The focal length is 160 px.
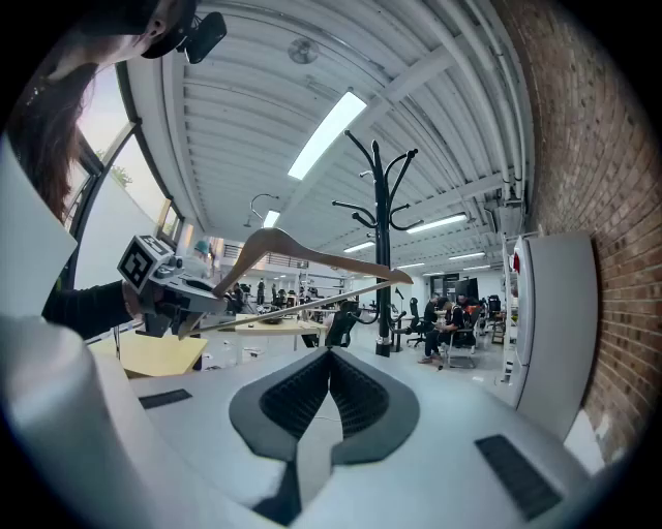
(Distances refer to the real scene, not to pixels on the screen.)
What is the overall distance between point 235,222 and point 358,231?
312.0 centimetres

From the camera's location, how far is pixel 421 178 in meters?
2.03

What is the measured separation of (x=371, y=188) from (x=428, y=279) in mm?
4132

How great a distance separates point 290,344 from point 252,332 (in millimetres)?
1786

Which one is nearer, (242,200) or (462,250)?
(242,200)

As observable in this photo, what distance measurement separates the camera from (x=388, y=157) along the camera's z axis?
5.764 feet

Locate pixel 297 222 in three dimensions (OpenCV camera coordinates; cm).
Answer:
(-82.7, -102.6, 362.8)

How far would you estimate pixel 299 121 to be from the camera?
130.2 centimetres

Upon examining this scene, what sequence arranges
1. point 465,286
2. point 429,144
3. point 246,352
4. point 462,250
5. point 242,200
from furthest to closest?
point 462,250, point 465,286, point 242,200, point 246,352, point 429,144

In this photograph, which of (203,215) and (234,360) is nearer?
(234,360)

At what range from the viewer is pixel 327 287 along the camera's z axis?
161.00 inches

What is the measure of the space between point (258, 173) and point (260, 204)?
33.32 inches

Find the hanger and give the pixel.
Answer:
(309, 256)

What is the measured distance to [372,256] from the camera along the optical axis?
4.31 metres

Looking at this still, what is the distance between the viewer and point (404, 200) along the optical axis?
8.661 ft

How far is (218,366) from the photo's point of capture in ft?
5.26

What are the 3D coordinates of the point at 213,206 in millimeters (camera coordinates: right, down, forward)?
(-2516, -1263, 2747)

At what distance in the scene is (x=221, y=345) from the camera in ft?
7.55
